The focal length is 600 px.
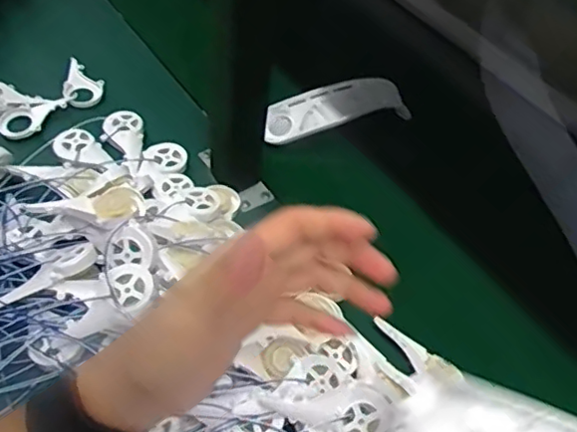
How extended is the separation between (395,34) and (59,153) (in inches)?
16.56

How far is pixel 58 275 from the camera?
50.7 cm

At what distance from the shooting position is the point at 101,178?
57.6 cm

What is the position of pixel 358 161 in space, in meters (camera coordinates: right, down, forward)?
(0.099, -0.077, 0.859)

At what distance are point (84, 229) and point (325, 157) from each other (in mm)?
392

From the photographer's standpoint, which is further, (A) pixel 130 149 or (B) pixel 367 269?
(A) pixel 130 149

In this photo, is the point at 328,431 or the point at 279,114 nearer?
the point at 328,431

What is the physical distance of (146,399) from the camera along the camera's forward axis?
0.290 metres

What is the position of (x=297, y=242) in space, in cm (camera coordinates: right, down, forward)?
(0.5, 1.4, 31.5)

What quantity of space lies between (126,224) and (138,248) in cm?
2.3

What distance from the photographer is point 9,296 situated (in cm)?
50.4

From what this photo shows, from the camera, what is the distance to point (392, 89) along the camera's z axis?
0.743 meters

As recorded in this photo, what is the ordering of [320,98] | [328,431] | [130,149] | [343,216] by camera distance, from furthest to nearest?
[320,98] → [130,149] → [328,431] → [343,216]

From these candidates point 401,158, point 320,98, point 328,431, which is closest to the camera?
point 328,431

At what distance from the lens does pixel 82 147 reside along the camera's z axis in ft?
2.109

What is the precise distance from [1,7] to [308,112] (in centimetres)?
45.7

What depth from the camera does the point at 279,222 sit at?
1.007 ft

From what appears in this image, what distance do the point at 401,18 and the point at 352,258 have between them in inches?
19.43

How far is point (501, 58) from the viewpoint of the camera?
1.109 feet

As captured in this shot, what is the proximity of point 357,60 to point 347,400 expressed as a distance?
463mm

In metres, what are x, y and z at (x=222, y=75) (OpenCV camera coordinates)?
(-0.064, -0.138, 0.587)

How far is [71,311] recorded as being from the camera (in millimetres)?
497

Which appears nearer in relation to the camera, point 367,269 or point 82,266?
point 367,269
